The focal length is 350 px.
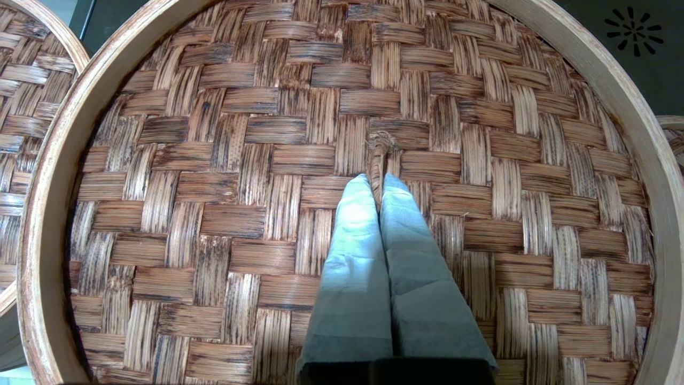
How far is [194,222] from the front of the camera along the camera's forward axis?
6.50 inches

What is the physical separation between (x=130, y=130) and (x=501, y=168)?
0.190 meters

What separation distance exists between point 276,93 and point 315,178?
0.172 ft

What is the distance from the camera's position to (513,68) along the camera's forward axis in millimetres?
186

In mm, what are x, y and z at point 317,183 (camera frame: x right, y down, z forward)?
(-13, -5, 166)

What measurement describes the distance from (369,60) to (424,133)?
0.169 feet

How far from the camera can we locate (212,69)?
0.186 metres

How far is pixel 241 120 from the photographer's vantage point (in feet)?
0.582

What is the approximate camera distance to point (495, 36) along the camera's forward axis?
7.52 inches

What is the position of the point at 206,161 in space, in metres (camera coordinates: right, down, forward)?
(-0.069, -0.016, 0.173)

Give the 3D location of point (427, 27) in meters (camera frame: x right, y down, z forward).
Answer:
(0.047, -0.094, 0.194)

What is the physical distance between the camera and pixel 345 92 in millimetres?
181

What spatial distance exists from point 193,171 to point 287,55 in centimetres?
7.9

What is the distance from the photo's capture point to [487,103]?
0.180 meters

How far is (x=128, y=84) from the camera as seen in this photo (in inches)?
7.25

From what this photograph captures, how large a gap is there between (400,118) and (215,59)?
10.6cm

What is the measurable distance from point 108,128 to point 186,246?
7.8cm

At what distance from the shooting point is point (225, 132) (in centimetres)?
17.6
